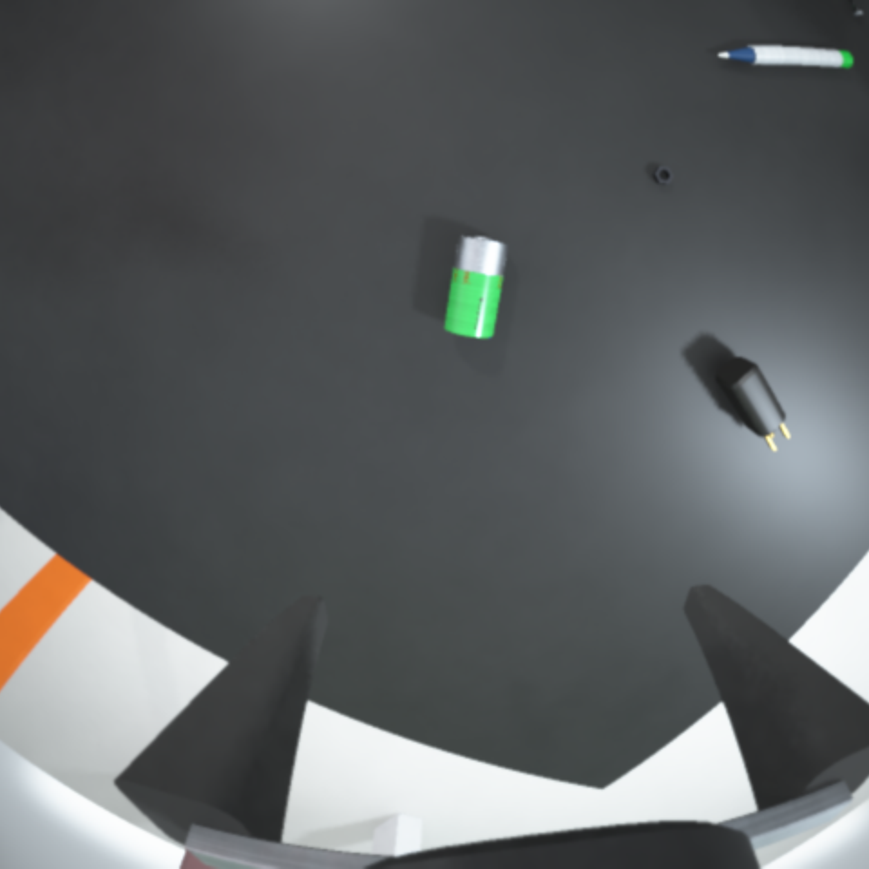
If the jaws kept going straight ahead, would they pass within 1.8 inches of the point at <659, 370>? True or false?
false
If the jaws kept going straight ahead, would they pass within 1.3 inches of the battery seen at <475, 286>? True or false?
false
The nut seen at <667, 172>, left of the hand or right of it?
It's right for the nut seen at <667, 172>.
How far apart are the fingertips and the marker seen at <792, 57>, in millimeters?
Around 341 millimeters to the marker seen at <792, 57>.
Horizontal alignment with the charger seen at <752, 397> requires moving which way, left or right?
The answer is right.
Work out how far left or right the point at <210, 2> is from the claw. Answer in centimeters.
It's 16.6 centimeters left.
